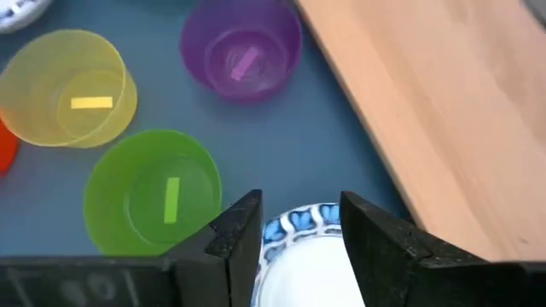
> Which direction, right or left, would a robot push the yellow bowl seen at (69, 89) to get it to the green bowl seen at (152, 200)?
Right
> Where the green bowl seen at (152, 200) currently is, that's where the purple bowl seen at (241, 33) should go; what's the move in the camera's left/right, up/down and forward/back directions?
7.8 centimetres left, 17.6 centimetres down and 4.8 centimetres back
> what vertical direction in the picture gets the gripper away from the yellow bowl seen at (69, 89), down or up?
Down
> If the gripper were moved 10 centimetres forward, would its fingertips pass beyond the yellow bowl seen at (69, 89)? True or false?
False
